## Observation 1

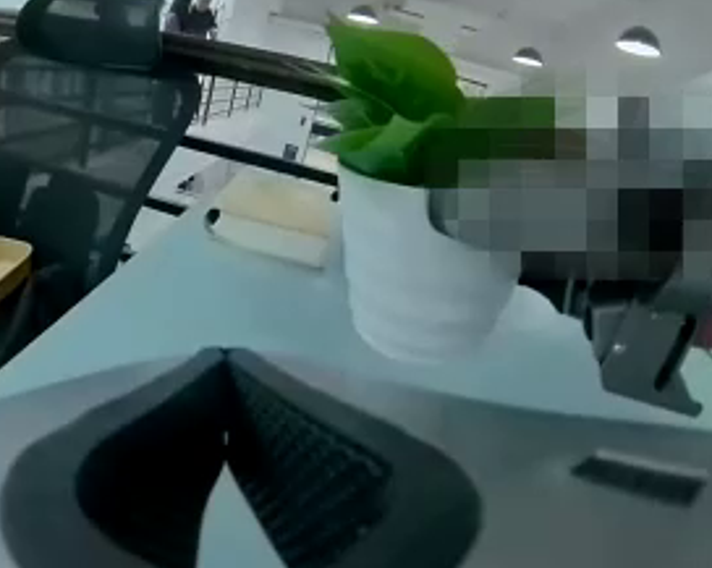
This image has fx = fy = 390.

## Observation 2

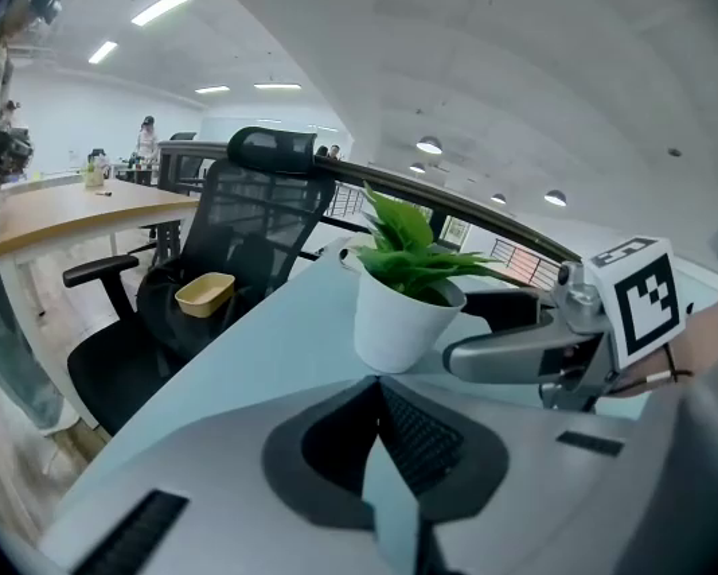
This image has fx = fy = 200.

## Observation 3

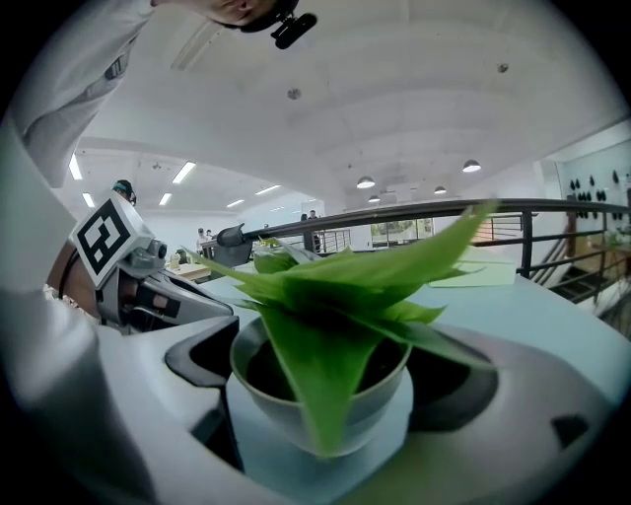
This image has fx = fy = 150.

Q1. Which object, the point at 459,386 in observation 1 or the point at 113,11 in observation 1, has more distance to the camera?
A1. the point at 113,11 in observation 1

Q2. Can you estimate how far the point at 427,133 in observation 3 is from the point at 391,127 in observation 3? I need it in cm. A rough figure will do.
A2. 110 centimeters

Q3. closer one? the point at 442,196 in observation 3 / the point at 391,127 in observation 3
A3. the point at 391,127 in observation 3

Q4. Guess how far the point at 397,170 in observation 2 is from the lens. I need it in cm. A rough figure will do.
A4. 626 centimeters

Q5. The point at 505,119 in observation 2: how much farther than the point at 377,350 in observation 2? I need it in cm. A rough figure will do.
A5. 250 centimeters

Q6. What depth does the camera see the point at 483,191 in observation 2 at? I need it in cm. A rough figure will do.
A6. 581 centimeters

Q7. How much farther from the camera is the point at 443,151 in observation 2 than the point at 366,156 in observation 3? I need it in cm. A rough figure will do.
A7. 87 centimeters

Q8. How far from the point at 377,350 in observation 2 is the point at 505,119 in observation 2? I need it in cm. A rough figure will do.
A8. 514 centimeters

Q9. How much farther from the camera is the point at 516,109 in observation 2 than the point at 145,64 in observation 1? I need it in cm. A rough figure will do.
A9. 173 centimeters

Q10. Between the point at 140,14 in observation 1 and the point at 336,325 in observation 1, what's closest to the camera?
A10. the point at 336,325 in observation 1

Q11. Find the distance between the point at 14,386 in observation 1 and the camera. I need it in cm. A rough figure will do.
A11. 20 centimeters

